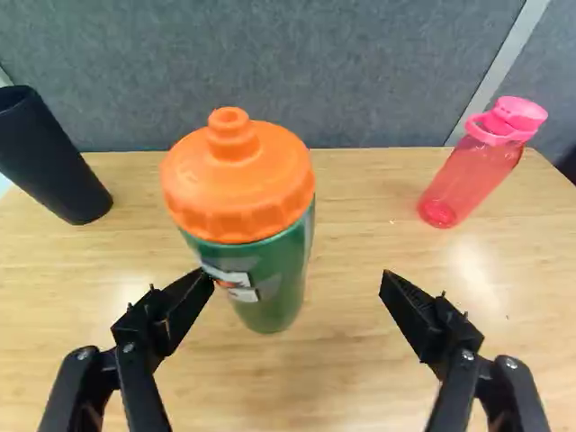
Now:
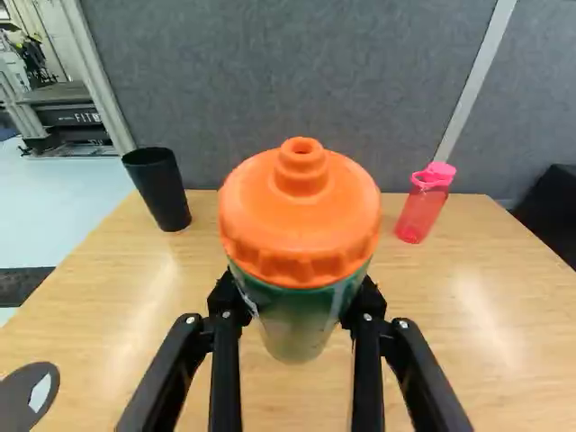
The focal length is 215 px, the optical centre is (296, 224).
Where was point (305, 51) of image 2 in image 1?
out of view
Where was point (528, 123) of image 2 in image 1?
out of view
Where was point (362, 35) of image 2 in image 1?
out of view
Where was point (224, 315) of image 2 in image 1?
on the gripper
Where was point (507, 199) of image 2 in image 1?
[552, 152]
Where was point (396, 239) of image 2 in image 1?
[420, 222]
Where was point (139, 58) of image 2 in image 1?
out of view
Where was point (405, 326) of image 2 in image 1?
moved
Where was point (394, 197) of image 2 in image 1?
[414, 153]
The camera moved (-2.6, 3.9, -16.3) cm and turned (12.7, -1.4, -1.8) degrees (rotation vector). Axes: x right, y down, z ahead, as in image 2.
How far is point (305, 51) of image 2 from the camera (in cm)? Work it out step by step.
In image 1: out of view, so can't triangulate
Depth by eye ≈ 44.1 cm
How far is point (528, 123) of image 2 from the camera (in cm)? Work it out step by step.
In image 1: out of view, so can't triangulate
Depth by eye ≈ 54.2 cm
